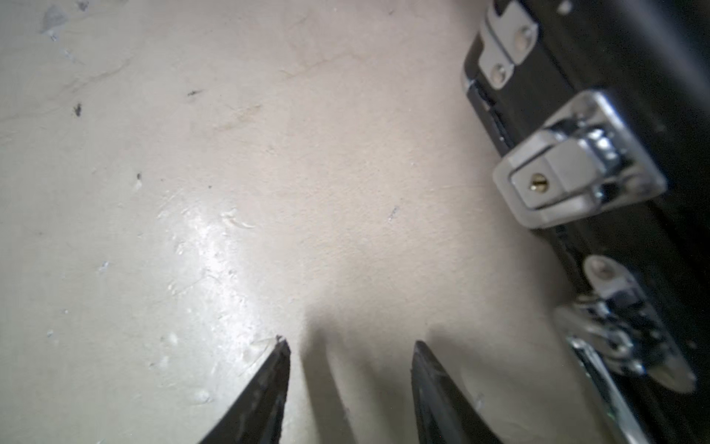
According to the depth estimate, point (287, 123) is 0.13 meters from the camera.
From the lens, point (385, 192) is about 0.12 meters away.
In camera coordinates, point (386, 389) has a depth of 0.10 meters.
